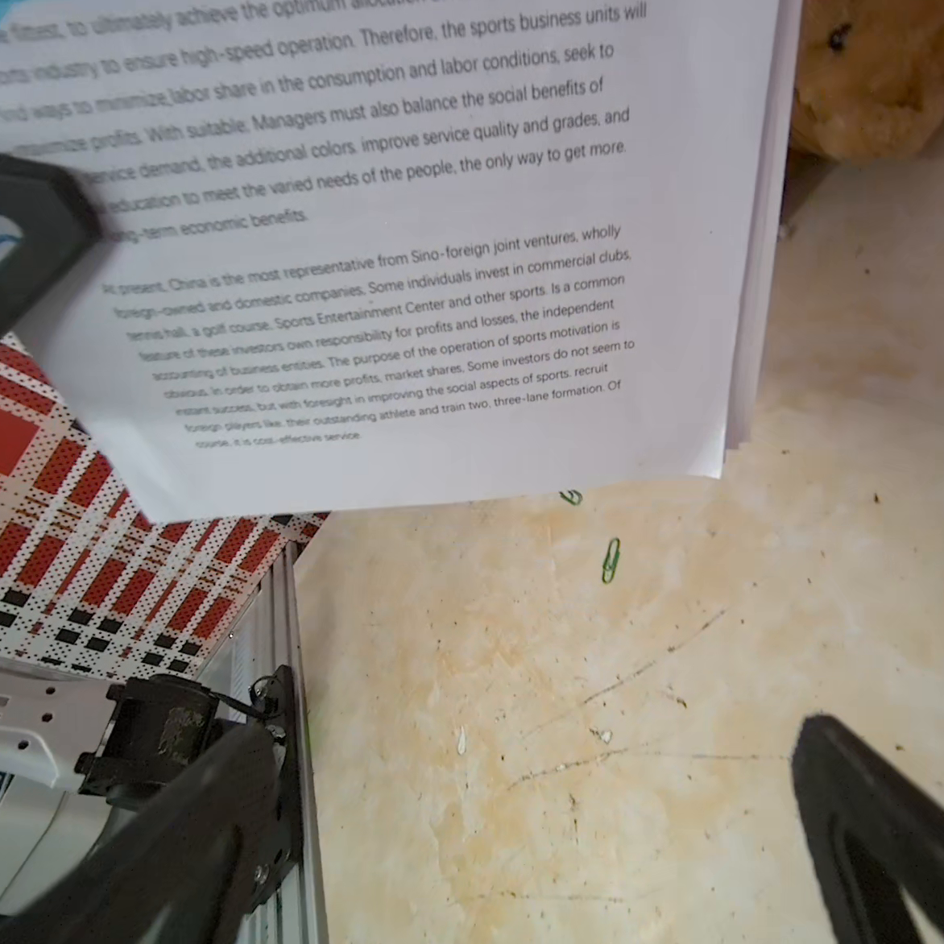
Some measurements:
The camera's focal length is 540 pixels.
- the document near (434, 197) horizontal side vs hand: left
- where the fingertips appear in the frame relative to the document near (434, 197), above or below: below
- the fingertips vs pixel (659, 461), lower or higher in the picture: lower
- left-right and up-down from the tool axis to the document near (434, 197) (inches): left: 1; up: 3
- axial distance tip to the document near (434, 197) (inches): 3
